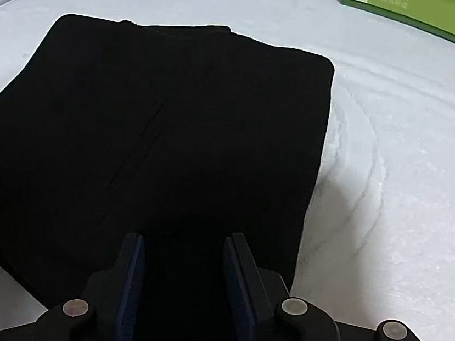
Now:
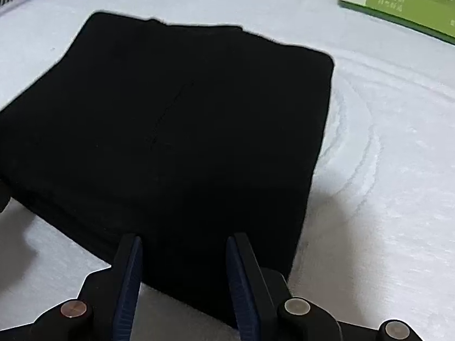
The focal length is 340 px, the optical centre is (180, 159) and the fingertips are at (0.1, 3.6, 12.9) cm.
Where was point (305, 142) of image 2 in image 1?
[304, 158]
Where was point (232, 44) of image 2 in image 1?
[219, 47]
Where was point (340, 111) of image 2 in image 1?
[339, 128]
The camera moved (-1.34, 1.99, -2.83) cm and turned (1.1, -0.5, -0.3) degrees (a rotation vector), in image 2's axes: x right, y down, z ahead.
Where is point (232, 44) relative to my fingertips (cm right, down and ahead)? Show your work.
In image 1: (219, 47)
Lens distortion: too large to triangulate
Estimated depth ~ 24.6 cm
Right of the camera ~ 4.0 cm
Down from the camera ~ -8.8 cm
Offset = (right, down, depth) - fingertips = (4.0, -8.8, 24.6) - (0.1, 3.6, 12.9) = (3.9, -12.4, 11.7) cm
Would closing now pinch that exact spot? no
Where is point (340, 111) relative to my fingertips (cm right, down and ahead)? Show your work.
In image 1: (339, 128)
Lens distortion: too large to triangulate
Estimated depth ~ 22.7 cm
Right of the camera ~ 11.6 cm
Down from the camera ~ -3.5 cm
Offset = (right, down, depth) - fingertips = (11.6, -3.5, 22.7) - (0.1, 3.6, 12.9) = (11.5, -7.1, 9.8) cm
Would closing now pinch that exact spot? no
